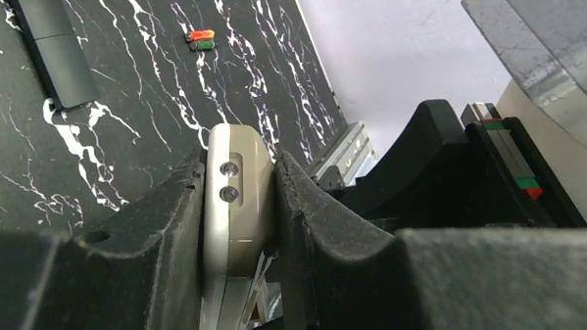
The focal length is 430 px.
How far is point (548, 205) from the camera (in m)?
0.128
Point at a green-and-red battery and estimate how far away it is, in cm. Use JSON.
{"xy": [202, 36], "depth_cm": 48.7}
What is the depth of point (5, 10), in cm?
30.8
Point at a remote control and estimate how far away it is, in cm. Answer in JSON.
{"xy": [237, 202], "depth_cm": 11.7}
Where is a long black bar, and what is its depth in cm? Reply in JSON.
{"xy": [39, 12], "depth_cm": 32.0}
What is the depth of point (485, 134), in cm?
14.2
